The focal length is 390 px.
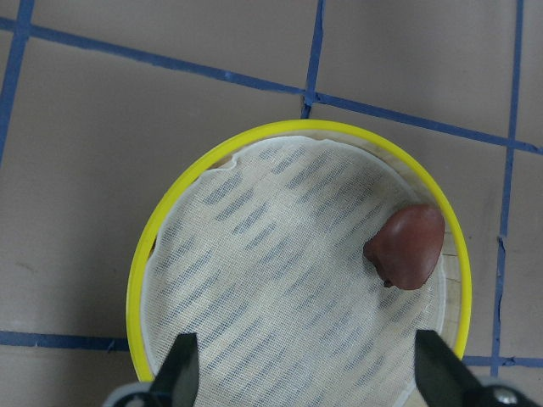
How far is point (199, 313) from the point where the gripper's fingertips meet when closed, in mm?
111

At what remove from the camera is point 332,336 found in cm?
27.7

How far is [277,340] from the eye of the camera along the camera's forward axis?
0.266 metres

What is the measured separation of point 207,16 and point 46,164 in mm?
186

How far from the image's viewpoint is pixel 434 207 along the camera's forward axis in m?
0.272

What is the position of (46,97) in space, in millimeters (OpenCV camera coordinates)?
(-182, -86, 314)

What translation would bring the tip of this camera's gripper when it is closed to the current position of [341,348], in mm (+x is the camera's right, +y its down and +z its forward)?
(35, 44, 118)

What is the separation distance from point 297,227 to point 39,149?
214mm

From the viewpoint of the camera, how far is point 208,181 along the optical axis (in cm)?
25.3

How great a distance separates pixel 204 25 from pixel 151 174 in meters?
0.142

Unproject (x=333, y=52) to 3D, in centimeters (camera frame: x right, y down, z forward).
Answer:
(5.8, -14.9, 38.3)

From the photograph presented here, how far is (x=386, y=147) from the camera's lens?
26.2 cm

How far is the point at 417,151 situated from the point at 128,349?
0.329 metres

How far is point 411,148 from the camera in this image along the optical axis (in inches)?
15.83

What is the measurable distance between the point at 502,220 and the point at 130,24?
0.419 metres

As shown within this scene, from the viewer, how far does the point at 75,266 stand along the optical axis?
313 mm

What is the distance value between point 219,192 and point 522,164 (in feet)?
1.196

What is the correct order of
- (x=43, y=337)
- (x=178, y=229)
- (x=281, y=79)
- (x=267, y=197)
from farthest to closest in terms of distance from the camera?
1. (x=281, y=79)
2. (x=43, y=337)
3. (x=267, y=197)
4. (x=178, y=229)

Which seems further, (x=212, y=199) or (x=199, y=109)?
(x=199, y=109)

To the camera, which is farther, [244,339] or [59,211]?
[59,211]

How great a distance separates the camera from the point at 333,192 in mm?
281

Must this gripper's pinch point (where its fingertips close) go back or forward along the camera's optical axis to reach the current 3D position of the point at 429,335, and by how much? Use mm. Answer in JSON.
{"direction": "back", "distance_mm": 19}

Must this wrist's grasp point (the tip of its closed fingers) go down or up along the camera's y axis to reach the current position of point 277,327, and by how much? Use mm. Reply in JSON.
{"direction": "down", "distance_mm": 26}

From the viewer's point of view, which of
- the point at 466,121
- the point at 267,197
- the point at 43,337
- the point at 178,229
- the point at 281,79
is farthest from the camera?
the point at 466,121

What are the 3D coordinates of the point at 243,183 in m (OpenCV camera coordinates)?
(-0.020, -0.014, 0.261)

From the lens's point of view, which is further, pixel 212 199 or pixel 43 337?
pixel 43 337

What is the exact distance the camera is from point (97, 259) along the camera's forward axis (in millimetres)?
318
